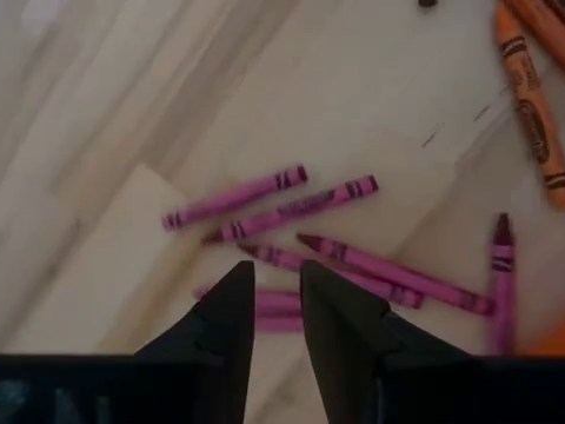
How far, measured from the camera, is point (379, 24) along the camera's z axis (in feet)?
0.613

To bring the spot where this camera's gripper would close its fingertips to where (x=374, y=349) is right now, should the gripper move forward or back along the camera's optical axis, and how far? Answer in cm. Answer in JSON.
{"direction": "back", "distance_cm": 4.7}

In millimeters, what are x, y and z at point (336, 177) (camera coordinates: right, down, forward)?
(26, -17, 192)

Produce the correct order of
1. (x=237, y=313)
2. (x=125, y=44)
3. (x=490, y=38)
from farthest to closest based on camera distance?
(x=125, y=44) > (x=490, y=38) > (x=237, y=313)

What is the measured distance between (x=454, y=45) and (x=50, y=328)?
0.871ft

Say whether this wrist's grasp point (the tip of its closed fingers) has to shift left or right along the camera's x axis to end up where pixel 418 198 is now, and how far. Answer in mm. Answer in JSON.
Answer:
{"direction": "right", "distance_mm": 63}

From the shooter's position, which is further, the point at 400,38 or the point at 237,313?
the point at 400,38

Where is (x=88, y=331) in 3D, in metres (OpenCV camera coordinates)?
(-0.113, 0.070, 0.213)

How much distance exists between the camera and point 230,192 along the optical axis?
7.66 inches

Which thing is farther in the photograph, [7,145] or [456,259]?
[7,145]

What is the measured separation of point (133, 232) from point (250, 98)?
0.319ft

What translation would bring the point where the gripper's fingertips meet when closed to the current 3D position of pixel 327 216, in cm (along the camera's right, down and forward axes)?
(2.1, -1.8, 8.3)

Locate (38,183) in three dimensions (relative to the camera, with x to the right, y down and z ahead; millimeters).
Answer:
(-146, -17, 214)

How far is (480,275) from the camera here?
184 mm

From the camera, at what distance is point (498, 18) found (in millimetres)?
176

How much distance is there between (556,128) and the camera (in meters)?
0.177

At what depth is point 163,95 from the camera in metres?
0.202

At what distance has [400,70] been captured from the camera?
186 mm

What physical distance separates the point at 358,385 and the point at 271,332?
13.4cm

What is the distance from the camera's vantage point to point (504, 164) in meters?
0.181

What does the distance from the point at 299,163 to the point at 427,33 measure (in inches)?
3.31

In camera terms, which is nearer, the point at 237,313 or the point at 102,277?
the point at 237,313

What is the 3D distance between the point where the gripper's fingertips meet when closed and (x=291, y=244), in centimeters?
8.6

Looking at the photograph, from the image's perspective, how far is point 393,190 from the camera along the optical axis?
18.8 cm

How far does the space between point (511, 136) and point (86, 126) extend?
0.217 m

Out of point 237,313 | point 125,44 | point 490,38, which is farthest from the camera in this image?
point 125,44

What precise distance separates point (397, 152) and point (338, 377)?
0.133m
